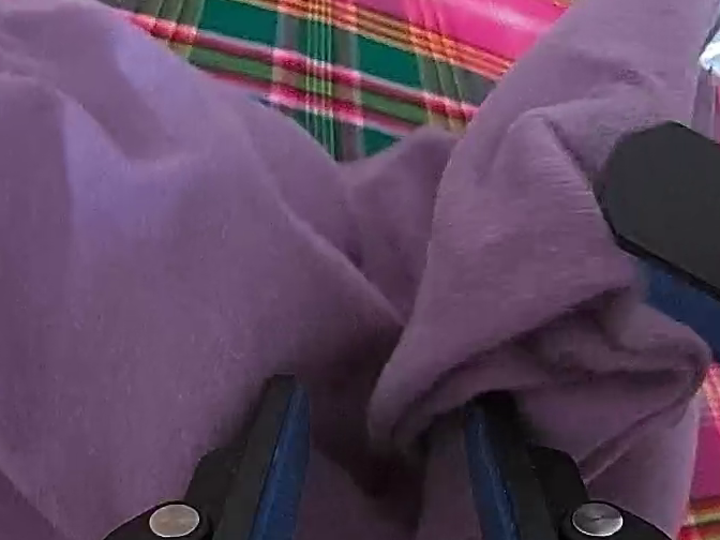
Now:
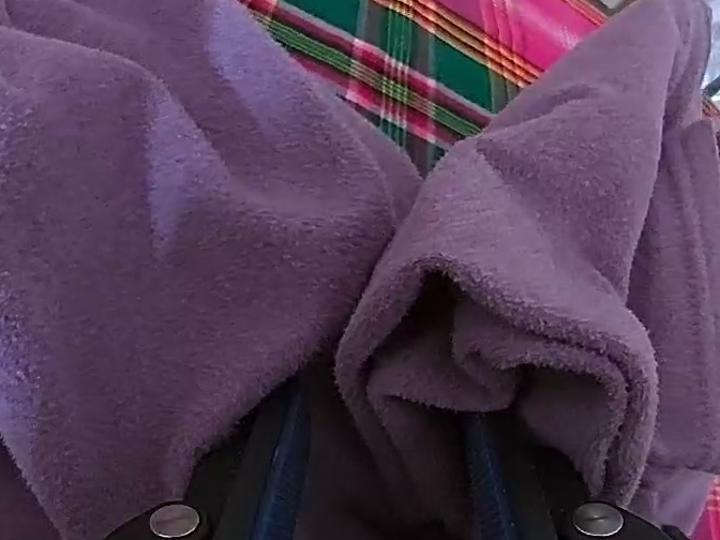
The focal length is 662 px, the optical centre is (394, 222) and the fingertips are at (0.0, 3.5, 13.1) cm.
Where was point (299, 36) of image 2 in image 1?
[219, 57]
